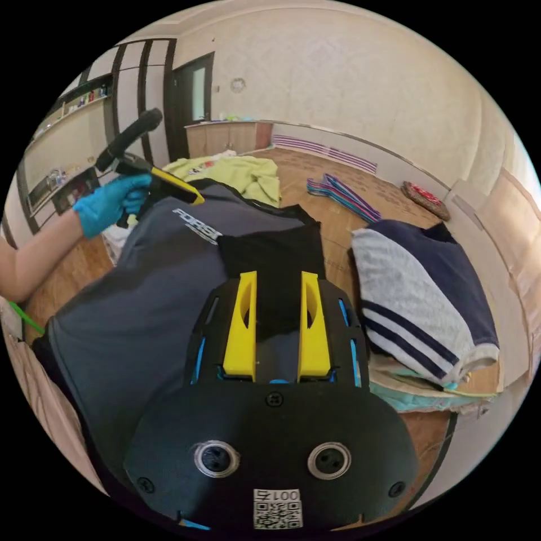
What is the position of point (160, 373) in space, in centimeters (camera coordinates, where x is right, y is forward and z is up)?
(-16.5, 17.2, -14.7)

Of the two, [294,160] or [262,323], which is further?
[294,160]

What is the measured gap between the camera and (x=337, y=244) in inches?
18.45

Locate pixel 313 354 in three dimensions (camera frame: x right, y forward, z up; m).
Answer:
(0.018, 0.063, -0.035)

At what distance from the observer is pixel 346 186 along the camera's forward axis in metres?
0.760

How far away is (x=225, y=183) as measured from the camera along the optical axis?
0.555 m

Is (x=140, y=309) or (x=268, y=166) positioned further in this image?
(x=268, y=166)

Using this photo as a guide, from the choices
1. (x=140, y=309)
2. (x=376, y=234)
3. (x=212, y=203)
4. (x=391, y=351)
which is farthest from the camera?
(x=212, y=203)

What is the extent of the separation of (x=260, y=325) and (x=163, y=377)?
0.174 meters

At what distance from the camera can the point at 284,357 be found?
0.742 feet

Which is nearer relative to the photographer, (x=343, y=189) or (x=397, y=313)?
(x=397, y=313)

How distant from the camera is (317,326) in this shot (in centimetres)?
7.5

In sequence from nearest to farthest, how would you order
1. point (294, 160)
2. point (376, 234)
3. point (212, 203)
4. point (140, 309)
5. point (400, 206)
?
point (140, 309), point (376, 234), point (212, 203), point (400, 206), point (294, 160)

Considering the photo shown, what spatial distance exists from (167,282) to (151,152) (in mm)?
3491

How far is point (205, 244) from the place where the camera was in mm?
344

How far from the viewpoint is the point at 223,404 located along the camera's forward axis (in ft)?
0.136

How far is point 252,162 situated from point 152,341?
77.6 centimetres

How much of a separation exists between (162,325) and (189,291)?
0.079 metres

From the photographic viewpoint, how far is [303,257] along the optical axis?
14.20 inches

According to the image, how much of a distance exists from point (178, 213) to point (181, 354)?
1.150 feet

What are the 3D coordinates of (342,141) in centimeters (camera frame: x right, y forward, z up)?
(88.0, 145.9, 165.6)

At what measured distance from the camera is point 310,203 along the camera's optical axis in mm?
634

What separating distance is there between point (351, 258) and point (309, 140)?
207.7 cm
